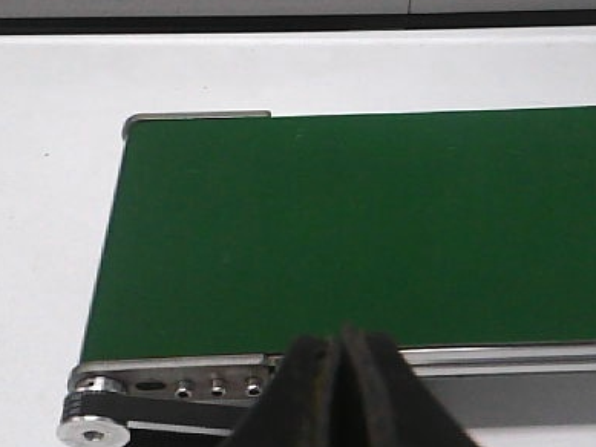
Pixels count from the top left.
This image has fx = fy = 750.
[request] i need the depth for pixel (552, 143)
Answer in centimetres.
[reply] 39.3 centimetres
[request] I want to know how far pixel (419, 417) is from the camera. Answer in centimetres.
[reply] 8.5 centimetres
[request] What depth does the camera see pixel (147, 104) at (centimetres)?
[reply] 52.7 centimetres
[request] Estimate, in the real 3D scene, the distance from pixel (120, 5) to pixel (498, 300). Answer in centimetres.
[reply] 38.4 centimetres
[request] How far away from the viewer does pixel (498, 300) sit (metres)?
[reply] 0.327 metres
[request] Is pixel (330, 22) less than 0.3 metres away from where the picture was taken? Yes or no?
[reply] No
